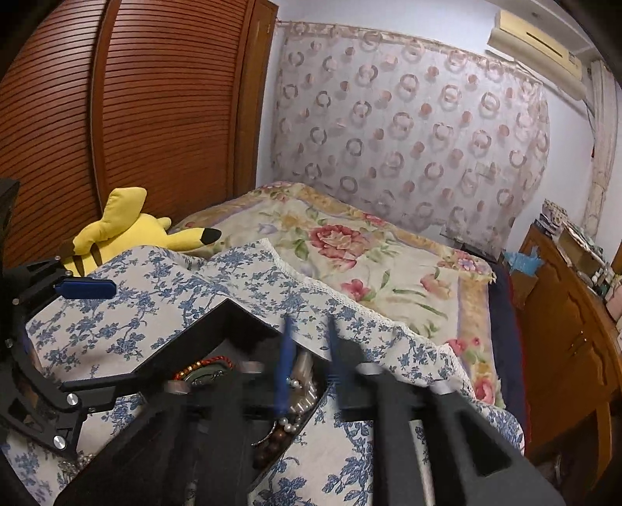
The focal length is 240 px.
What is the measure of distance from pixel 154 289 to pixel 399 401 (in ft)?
1.095

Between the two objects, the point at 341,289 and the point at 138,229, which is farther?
the point at 341,289

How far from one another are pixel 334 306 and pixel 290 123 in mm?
1786

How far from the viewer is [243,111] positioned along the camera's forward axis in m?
1.031

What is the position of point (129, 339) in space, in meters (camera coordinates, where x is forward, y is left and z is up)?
(0.216, 0.216, -0.091)

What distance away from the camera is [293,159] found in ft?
6.560

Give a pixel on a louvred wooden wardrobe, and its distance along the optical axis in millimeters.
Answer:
(136, 101), 518 millimeters

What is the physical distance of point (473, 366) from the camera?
531 millimetres

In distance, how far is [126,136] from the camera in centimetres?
55.8

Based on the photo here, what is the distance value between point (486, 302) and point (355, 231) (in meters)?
0.683

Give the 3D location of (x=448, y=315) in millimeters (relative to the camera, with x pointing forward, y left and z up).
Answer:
(719, -483, -183)

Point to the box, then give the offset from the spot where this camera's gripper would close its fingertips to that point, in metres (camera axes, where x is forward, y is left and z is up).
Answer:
(218, 323), offset (0.094, 0.093, -0.024)

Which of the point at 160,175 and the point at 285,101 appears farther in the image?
the point at 285,101

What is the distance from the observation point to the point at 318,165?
1.935 metres

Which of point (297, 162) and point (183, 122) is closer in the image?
point (183, 122)

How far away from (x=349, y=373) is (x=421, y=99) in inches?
75.51

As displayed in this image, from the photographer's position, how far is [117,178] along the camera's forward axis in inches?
23.54

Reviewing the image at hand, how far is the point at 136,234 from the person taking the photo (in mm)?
508

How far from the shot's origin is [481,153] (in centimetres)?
128.9
